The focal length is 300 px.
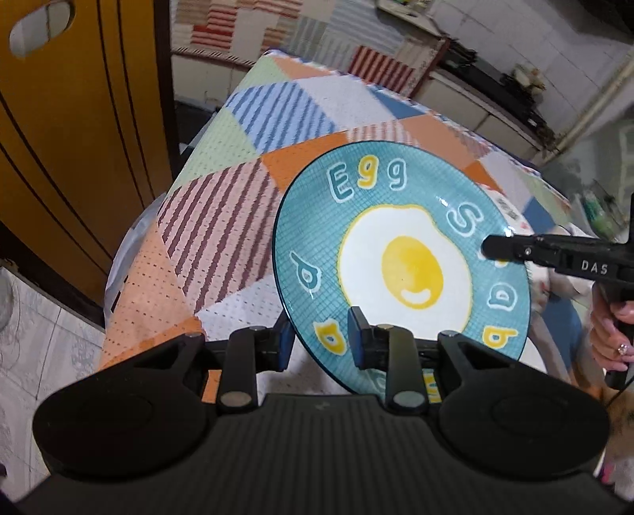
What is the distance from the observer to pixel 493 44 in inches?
44.63

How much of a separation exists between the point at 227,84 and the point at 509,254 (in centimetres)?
139.5

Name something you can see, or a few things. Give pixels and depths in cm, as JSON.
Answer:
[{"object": "teal plate", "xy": [400, 253], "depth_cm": 20.1}, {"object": "patchwork tablecloth", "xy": [277, 115], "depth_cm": 34.8}]

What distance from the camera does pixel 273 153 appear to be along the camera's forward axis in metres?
0.314

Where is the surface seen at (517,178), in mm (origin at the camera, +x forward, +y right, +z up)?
(494, 401, 136)

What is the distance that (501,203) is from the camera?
372mm

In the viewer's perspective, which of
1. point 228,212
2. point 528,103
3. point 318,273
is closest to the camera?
point 318,273

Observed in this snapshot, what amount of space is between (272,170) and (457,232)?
7.61 inches

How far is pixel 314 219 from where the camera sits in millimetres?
176

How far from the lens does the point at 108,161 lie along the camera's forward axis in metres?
0.352

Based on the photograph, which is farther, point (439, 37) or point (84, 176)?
point (439, 37)

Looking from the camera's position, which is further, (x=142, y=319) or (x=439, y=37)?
(x=439, y=37)

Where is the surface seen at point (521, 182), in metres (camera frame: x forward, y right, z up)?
(0.492, 0.409, 0.128)

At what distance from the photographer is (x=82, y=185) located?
0.311 meters

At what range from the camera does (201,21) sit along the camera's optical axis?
36.16 inches

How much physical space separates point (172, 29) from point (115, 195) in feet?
3.557

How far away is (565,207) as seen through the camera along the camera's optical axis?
0.541 m

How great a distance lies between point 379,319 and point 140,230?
1.652ft
